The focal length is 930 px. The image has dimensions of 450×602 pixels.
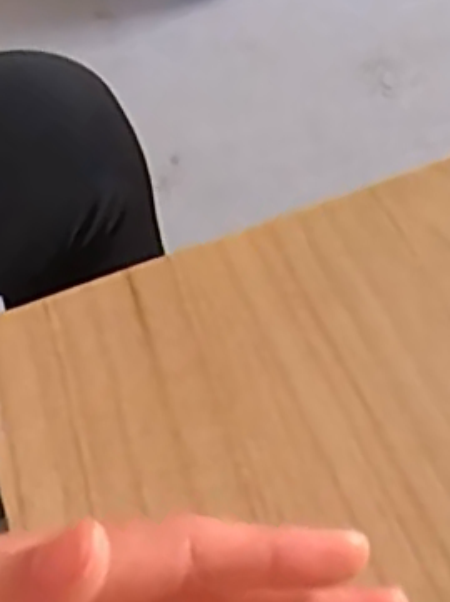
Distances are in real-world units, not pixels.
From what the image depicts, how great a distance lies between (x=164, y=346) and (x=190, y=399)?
0.026 metres

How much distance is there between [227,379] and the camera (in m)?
0.308

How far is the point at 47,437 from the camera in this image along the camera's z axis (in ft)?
0.993

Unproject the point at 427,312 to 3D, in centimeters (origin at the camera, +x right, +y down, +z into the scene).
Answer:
(7.0, 0.4, 31.7)

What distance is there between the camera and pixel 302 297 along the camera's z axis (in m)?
0.326

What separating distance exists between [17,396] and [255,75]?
927mm

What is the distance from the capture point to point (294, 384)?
1.002 feet

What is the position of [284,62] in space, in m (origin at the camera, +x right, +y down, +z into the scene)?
(0.076, -0.305, 1.176)

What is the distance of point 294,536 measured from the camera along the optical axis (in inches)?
8.58

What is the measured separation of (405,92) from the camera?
109.9 cm

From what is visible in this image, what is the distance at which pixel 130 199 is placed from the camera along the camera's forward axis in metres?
0.492

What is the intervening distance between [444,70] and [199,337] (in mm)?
885

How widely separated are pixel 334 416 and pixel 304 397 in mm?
12

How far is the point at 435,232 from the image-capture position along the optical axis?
338 millimetres

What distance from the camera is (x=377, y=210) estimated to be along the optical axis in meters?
0.344

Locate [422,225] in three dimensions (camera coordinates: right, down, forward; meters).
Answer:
(0.073, -0.028, 0.340)
